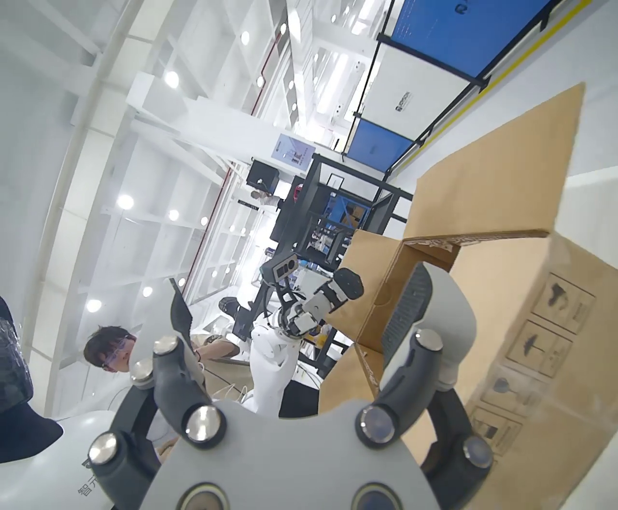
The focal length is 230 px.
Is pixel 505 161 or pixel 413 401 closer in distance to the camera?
pixel 413 401

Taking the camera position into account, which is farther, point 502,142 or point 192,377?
point 502,142

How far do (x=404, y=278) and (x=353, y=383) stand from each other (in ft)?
0.705

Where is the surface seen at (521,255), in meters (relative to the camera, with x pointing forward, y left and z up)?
(0.177, -0.176, -0.001)

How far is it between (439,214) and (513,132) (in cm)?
12.9

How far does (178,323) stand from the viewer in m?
0.091

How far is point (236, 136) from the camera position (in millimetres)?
3281

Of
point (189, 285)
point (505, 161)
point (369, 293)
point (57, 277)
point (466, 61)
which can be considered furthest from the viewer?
point (189, 285)

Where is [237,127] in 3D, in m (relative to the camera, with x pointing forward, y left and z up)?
(3.250, 0.946, 1.799)

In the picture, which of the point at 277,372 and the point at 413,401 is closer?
the point at 413,401

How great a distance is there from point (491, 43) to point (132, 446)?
311.9 centimetres

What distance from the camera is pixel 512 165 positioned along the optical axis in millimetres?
202

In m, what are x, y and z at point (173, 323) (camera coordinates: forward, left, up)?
(0.088, 0.049, -0.027)

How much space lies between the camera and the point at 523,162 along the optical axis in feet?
0.627

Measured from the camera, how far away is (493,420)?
0.166 metres

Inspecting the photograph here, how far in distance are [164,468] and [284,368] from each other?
0.481 metres

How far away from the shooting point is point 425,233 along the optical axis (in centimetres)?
34.8

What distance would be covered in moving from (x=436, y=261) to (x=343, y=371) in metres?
0.276

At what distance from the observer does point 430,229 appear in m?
0.337

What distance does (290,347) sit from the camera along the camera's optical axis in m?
0.471

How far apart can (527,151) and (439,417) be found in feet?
0.781

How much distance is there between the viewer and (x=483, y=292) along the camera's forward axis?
0.204 m

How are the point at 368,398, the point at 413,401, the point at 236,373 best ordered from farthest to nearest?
the point at 236,373
the point at 368,398
the point at 413,401
